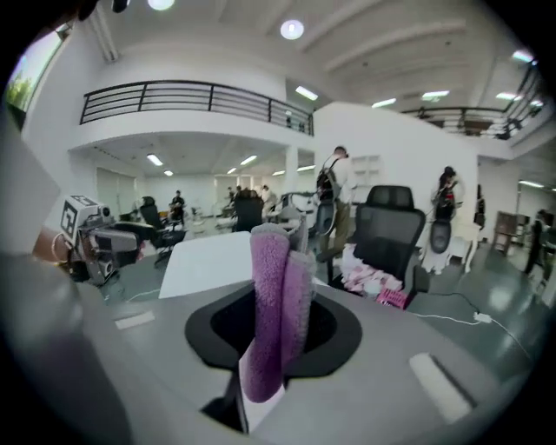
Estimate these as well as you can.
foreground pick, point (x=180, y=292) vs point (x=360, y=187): point (x=180, y=292)
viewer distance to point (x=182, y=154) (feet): 12
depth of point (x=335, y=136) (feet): 10
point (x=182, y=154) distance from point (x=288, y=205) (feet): 13
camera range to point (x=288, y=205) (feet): 10
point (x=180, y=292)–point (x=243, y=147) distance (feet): 14
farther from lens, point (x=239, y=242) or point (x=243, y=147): point (x=243, y=147)
